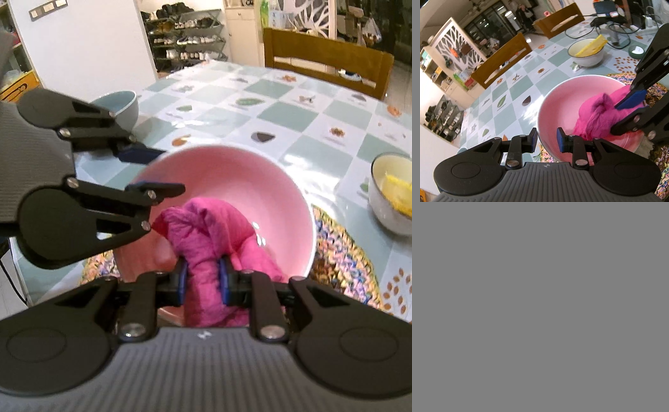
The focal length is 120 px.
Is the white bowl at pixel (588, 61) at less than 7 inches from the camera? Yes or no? no
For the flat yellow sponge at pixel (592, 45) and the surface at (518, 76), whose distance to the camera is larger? the surface at (518, 76)
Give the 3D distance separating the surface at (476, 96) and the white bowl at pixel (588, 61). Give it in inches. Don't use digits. ninety-nine inches
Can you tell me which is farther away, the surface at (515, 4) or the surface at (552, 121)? the surface at (515, 4)
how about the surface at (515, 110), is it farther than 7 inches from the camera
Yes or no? yes
